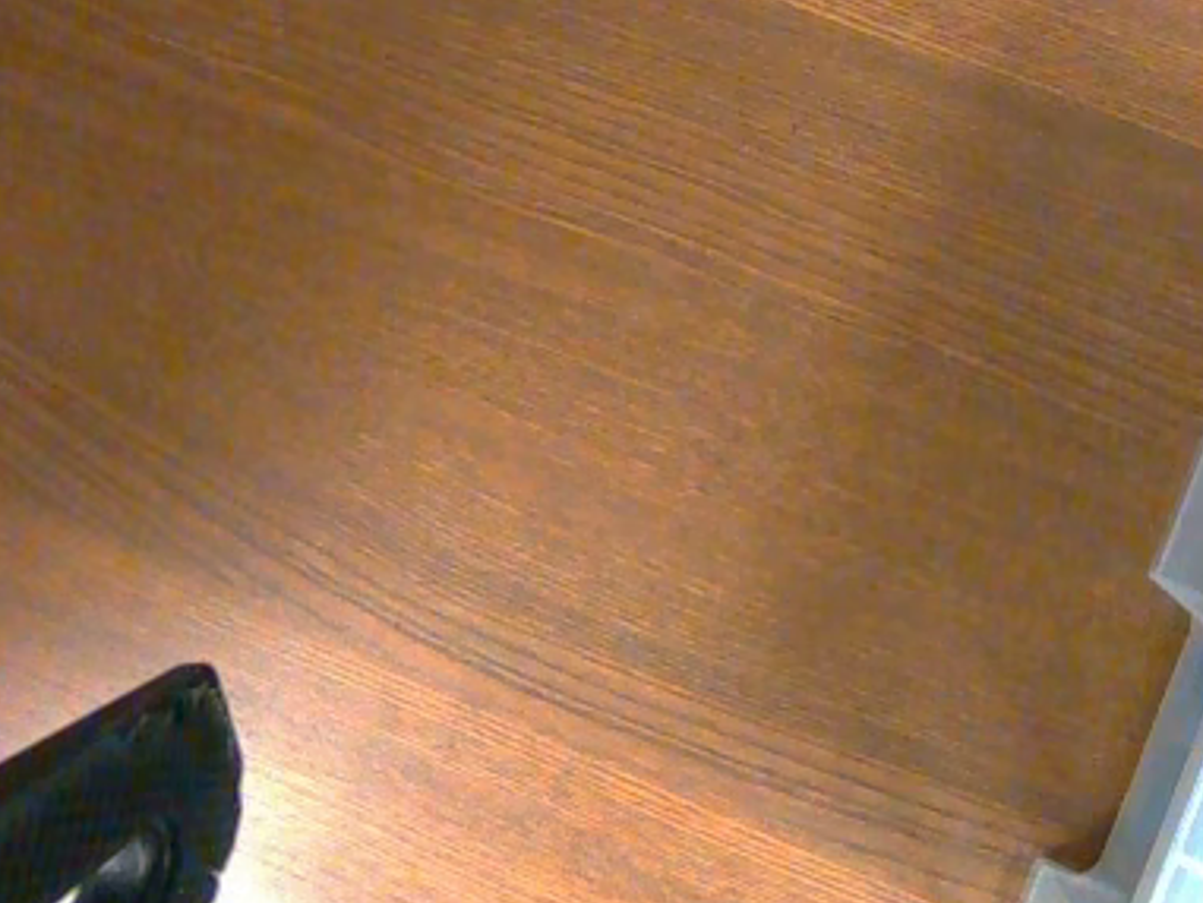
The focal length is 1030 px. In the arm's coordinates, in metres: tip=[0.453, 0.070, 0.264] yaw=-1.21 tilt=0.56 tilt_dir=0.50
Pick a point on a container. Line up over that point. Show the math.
Container: pixel (1157, 869)
Going straight down, the gripper lands at: (802, 525)
Gap right in the picture ≈ 0.081 m
Gap up in the picture ≈ -0.066 m
Picture right, in the arm's axes = (cos(yaw), sin(yaw)) = (cos(-1.21), sin(-1.21)) = (0.353, -0.936)
Picture up, in the arm's axes = (-sin(yaw), cos(yaw)) = (0.936, 0.353)
Move = gap right · picture right + gap up · picture up = 0.081 · (0.353, -0.936) + (-0.066) · (0.936, 0.353) = (-0.033, -0.099) m
Goal = tip + move = (0.453, 0.070) + (-0.033, -0.099) = (0.420, -0.029) m
Length of the move = √((-0.033)² + (-0.099)²) = 0.104 m
Lined up to begin with (within 0.02 m)? 0.104 ≥ 0.02, so no
